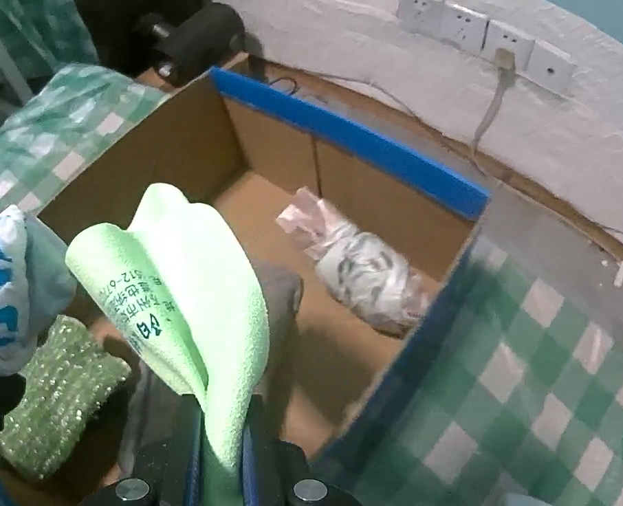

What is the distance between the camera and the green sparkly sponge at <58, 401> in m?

0.222 m

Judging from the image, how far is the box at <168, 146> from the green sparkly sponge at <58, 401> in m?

0.203 m

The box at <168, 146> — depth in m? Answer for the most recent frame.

0.308 m

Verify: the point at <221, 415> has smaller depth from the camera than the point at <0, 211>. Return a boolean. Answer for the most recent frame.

True

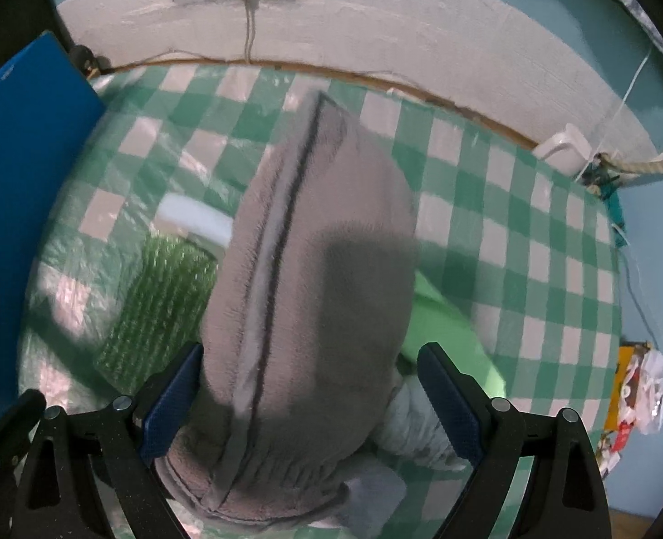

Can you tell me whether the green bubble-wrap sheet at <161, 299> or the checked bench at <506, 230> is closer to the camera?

The green bubble-wrap sheet

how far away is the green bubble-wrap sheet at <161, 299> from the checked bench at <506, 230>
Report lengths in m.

0.266 m

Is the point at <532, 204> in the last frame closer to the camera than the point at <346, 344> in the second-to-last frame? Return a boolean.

True

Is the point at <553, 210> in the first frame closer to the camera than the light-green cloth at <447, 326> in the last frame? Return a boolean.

False

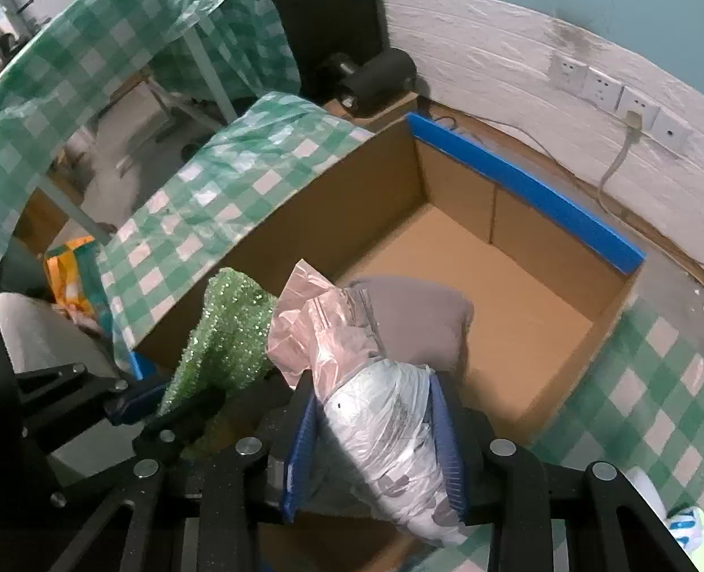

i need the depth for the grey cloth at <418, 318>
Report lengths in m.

0.271 m

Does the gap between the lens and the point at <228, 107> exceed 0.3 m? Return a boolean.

True

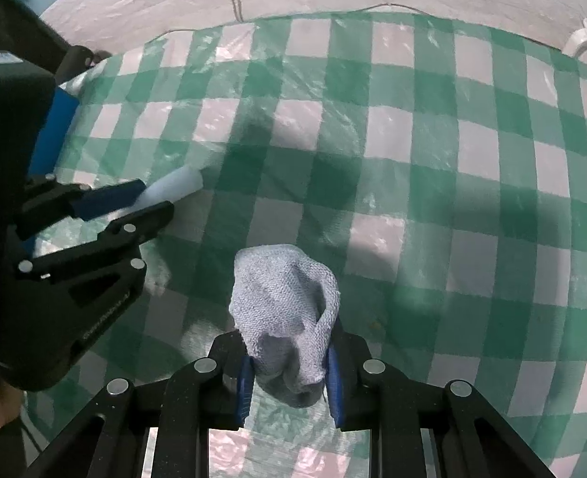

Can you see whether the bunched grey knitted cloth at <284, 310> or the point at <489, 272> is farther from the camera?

The point at <489, 272>

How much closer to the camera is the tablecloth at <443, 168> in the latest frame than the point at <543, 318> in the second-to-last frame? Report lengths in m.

0.119 m

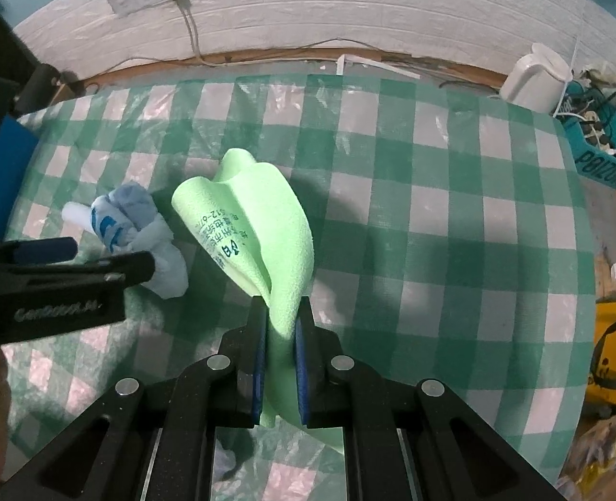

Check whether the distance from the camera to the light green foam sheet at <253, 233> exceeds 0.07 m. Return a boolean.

True

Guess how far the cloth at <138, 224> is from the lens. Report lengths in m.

0.178 m

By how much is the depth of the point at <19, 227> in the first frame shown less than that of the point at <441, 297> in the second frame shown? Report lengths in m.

0.060 m

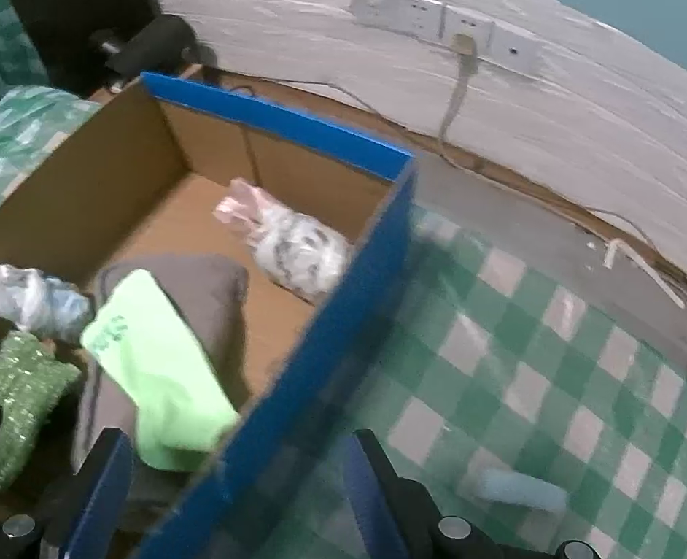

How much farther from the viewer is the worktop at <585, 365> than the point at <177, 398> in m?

0.083 m

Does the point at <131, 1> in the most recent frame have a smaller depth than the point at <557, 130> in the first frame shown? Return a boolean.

False

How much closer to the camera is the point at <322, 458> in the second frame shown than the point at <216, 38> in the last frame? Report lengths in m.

0.836 m

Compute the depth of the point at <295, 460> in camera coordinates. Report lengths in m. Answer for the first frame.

0.088 m

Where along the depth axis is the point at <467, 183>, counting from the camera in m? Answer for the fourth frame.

0.149 m

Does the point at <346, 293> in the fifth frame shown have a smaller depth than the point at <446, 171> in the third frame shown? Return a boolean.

True

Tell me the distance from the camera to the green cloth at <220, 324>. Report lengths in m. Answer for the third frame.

0.168 m

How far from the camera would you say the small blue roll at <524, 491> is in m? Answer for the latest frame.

0.264 m

